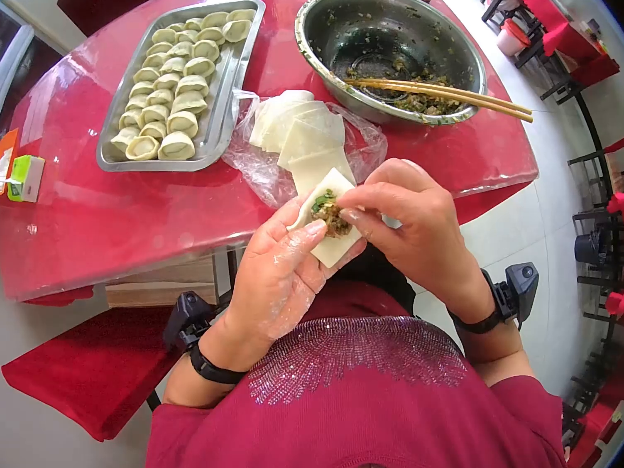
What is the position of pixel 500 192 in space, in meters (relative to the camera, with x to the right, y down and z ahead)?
(0.443, -0.098, 0.471)

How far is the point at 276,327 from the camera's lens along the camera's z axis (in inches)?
7.58

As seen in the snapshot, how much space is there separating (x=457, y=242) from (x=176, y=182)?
0.304 m

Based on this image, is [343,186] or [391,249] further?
[343,186]

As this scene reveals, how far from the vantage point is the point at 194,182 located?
0.280m

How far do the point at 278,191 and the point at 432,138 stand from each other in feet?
0.701

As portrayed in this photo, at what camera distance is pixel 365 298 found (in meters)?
0.364

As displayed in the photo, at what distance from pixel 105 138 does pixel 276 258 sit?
0.315 metres

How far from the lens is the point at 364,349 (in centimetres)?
20.5

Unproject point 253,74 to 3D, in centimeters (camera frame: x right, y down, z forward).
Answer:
(-8.1, -23.9, 31.9)

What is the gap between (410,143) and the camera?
11.53 inches

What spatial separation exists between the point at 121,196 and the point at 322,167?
274mm

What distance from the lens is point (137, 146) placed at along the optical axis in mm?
257

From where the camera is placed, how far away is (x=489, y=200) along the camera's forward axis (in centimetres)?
49.8

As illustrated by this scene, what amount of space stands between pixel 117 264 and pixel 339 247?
298mm

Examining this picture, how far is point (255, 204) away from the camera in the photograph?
283 millimetres

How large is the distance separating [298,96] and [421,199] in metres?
0.200

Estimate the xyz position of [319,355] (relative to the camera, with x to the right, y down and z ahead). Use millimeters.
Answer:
(7, 103, 200)

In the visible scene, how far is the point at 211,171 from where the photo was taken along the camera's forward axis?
0.927 feet
